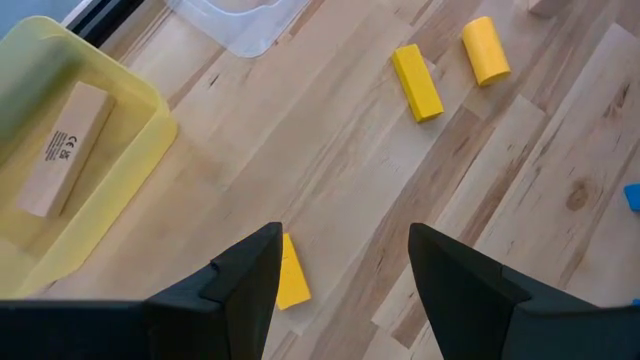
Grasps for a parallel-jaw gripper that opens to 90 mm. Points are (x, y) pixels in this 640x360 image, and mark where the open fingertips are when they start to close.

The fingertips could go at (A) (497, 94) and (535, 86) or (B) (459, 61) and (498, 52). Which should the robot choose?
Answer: B

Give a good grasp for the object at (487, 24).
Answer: [[466, 18], [493, 96]]

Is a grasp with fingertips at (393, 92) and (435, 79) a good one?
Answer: Yes

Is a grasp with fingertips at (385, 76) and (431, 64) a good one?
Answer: Yes

